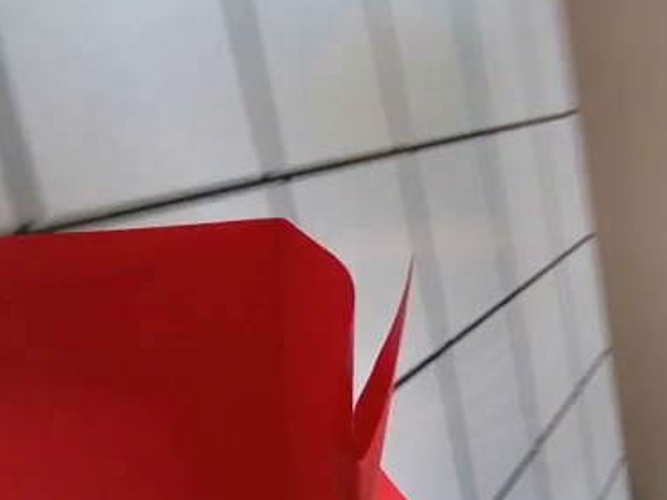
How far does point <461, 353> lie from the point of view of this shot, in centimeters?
36.9 cm
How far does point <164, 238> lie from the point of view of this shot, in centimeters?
20.7 cm
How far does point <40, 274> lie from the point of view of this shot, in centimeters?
17.7 cm
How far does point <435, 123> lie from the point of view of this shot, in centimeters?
37.0 cm
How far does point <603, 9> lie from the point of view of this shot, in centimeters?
62.6 cm
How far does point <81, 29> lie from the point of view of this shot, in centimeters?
19.8 cm
